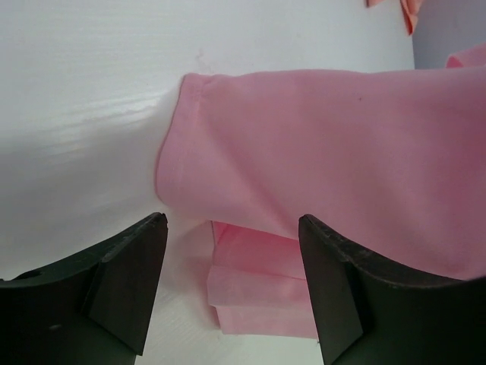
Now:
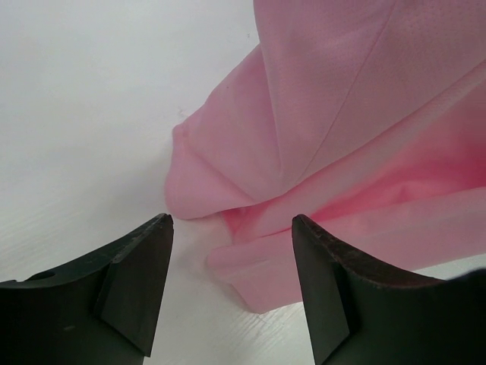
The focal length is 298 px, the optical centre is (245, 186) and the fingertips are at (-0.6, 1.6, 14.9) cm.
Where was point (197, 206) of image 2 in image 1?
[204, 204]
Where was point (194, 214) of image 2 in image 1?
[193, 213]
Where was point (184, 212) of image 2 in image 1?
[181, 206]
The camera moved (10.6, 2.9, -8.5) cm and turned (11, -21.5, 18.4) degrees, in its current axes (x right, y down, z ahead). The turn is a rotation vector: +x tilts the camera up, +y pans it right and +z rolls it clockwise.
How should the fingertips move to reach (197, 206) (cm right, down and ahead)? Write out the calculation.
In image 1: (204, 204)
Lens distortion: small
Without the rotation = (204, 204) rotated by (-11, 21.5, -18.4) degrees = (334, 258)
Shift in x = 334 - 197 = 137 px
Pixels from centre = 334 - 245 = 89 px
Depth = (focal length * move right - pixels from centre * move ahead) / shift = (298 * 10.6 - 89 * (-8.5)) / 137 = (3158.8 - (-756.5)) / 137 = 3915.3 / 137 = 28.6 cm
Right of the camera = (x - centre x) * depth / focal length = (197 - 245) * 28.6 / 298 = -4.6 cm
Down from the camera = (y - centre y) * depth / focal length = (206 - 186) * 28.6 / 298 = 1.9 cm
From the fingertips = (right, down, depth) - fingertips = (-4.6, 1.9, 28.6) - (-0.6, 1.6, 14.9) = (-4.0, 0.3, 13.7) cm
Between the fingers? no
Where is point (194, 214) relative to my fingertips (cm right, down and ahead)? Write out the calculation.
In image 1: (193, 213)
Lens distortion: small
Without the rotation = (193, 213) rotated by (-11, 21.5, -18.4) degrees = (326, 270)
Shift in x = 326 - 194 = 132 px
Pixels from centre = 326 - 245 = 81 px
Depth = (focal length * move right - pixels from centre * move ahead) / shift = (298 * 10.6 - 81 * (-8.5)) / 132 = (3158.8 - (-688.5)) / 132 = 3847.3 / 132 = 29.1 cm
Right of the camera = (x - centre x) * depth / focal length = (194 - 245) * 29.1 / 298 = -5.0 cm
Down from the camera = (y - centre y) * depth / focal length = (214 - 186) * 29.1 / 298 = 2.7 cm
From the fingertips = (right, down, depth) - fingertips = (-5.0, 2.7, 29.1) - (-0.6, 1.6, 14.9) = (-4.4, 1.1, 14.2) cm
Between the fingers? no
